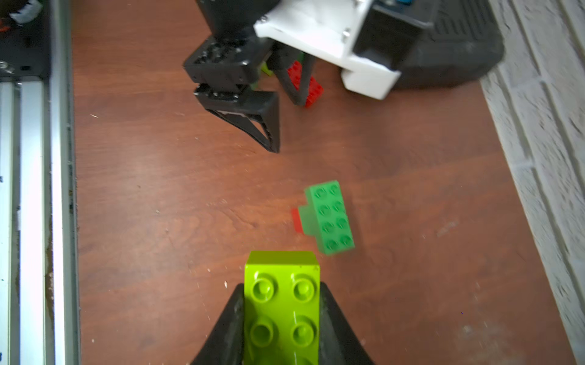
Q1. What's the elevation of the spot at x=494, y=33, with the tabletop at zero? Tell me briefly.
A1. Relative to the tabletop, the height of the spot at x=494, y=33 is 76 millimeters.

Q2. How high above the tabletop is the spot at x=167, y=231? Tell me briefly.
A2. Measured up from the tabletop, the spot at x=167, y=231 is at 0 millimeters.

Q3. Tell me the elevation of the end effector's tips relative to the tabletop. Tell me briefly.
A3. The tool tip's height over the tabletop is 186 millimeters.

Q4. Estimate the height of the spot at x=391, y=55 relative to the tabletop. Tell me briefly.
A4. Relative to the tabletop, the height of the spot at x=391, y=55 is 209 millimeters.

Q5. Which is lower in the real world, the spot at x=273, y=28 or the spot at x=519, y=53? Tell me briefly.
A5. Of the spot at x=273, y=28 and the spot at x=519, y=53, the spot at x=519, y=53 is lower.

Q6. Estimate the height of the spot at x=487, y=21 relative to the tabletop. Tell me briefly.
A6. Measured up from the tabletop, the spot at x=487, y=21 is at 76 millimeters.

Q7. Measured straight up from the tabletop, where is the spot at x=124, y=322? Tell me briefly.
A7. Relative to the tabletop, the height of the spot at x=124, y=322 is 0 millimeters.

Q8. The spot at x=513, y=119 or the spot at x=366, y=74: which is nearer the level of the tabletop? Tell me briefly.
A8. Of the spot at x=513, y=119 and the spot at x=366, y=74, the spot at x=513, y=119 is lower.

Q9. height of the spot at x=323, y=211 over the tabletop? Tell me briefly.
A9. Relative to the tabletop, the height of the spot at x=323, y=211 is 95 millimeters.

